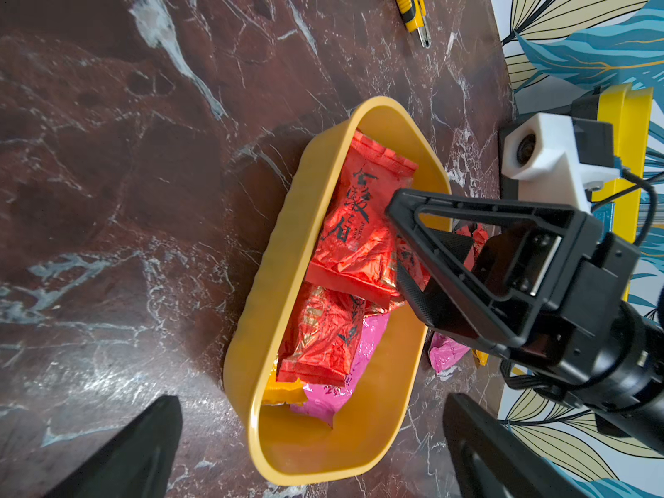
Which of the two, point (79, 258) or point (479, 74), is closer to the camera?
point (79, 258)

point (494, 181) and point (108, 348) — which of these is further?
point (494, 181)

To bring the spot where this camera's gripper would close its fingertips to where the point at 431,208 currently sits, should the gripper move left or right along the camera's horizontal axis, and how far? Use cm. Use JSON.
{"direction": "right", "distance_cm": 5.7}

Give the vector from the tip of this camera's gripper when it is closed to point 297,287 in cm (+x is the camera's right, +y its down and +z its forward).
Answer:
(-1.2, -3.0, 5.6)

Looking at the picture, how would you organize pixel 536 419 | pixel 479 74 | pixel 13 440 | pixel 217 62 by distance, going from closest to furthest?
1. pixel 13 440
2. pixel 217 62
3. pixel 479 74
4. pixel 536 419

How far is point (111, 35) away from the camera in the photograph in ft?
0.444

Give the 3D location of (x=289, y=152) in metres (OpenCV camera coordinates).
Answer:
(-0.035, -0.072, 0.219)

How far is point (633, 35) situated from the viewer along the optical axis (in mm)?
484

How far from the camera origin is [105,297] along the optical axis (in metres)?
0.142

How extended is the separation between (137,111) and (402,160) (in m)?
0.162

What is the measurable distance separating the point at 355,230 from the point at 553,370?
10.9 cm

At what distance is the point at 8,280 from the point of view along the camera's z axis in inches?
4.57

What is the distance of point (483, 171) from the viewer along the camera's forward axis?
1.666 feet

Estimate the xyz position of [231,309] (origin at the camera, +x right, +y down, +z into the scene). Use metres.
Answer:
(-0.073, 0.040, 0.195)

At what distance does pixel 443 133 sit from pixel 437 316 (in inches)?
11.31

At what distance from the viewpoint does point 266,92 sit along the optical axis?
0.659 ft

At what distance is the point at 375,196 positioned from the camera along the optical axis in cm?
17.9

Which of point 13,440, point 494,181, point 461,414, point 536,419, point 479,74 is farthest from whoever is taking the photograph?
point 536,419

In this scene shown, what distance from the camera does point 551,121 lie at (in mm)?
180

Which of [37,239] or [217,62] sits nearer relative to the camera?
[37,239]

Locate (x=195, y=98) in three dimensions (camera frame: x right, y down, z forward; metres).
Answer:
(-0.086, -0.088, 0.167)

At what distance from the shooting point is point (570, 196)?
17.6cm

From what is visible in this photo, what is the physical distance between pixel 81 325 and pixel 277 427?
0.453ft

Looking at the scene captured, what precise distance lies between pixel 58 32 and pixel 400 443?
482 millimetres

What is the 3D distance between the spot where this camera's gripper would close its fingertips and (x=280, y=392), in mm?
110

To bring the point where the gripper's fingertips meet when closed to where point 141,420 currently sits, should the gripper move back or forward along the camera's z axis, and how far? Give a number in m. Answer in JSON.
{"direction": "back", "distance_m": 0.021}

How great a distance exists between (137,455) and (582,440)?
895 mm
